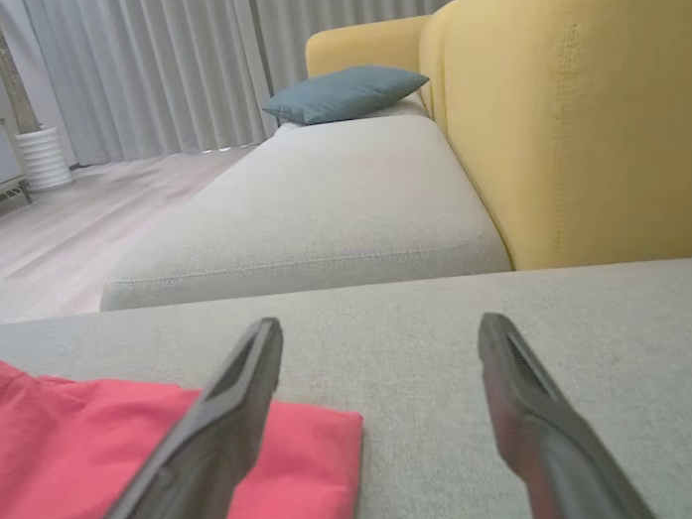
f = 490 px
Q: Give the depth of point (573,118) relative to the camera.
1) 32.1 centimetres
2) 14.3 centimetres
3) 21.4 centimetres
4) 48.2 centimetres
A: 4) 48.2 centimetres
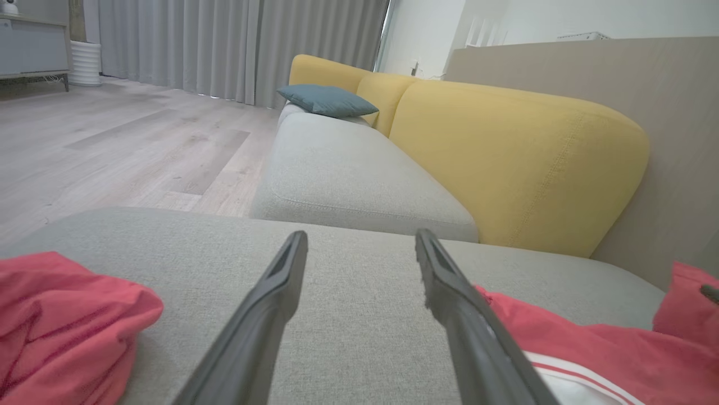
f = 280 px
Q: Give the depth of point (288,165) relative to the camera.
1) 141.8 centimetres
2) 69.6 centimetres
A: 2) 69.6 centimetres
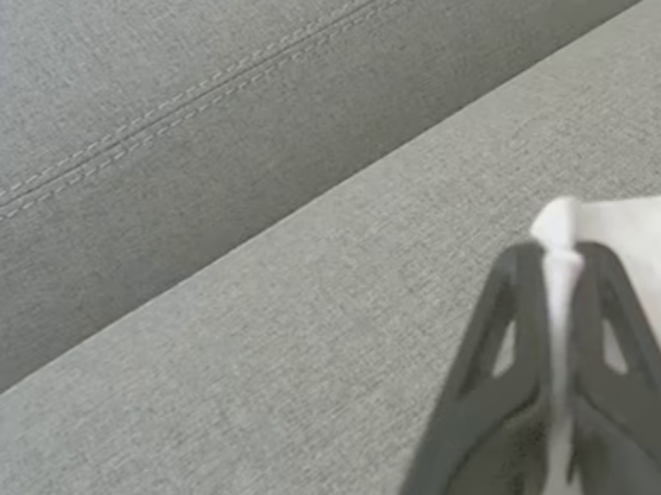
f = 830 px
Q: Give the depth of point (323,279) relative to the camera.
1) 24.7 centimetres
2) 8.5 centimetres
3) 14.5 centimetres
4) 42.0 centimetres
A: 1) 24.7 centimetres
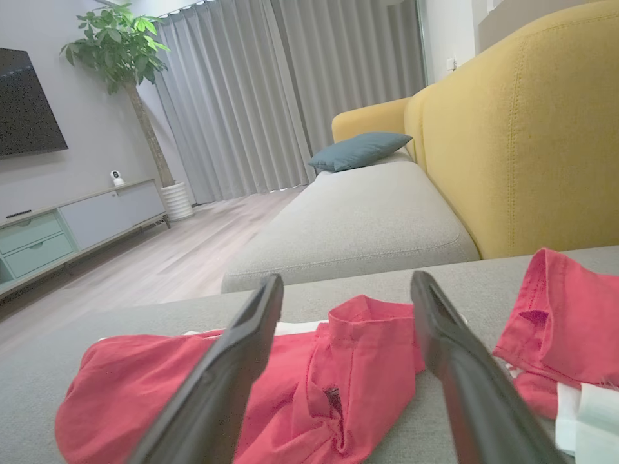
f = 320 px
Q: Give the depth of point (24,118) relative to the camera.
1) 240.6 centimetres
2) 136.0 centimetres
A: 1) 240.6 centimetres
